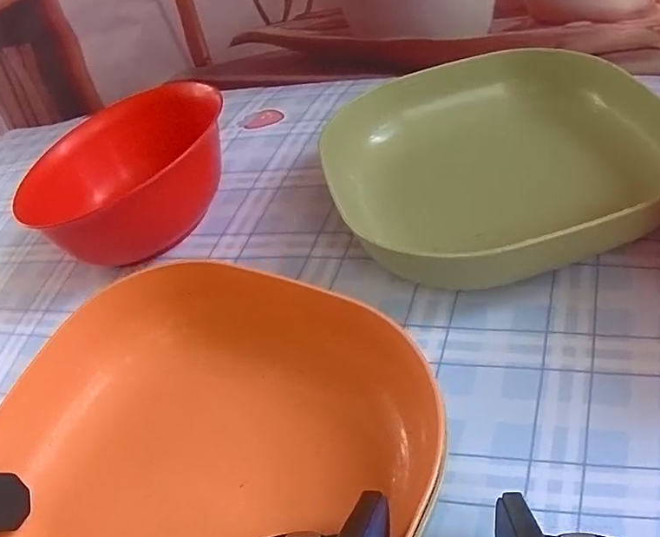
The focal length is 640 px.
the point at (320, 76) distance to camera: 21 in.
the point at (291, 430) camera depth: 7 in.
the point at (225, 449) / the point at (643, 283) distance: 6 in.
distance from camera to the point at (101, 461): 7 in.
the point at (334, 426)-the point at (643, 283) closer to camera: The point at (334, 426).
